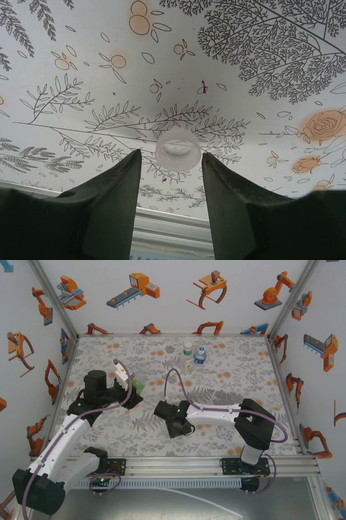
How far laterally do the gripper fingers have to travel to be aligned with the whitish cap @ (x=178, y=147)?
Right 0.005 m.
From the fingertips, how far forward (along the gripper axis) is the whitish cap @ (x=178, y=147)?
0.007 m.
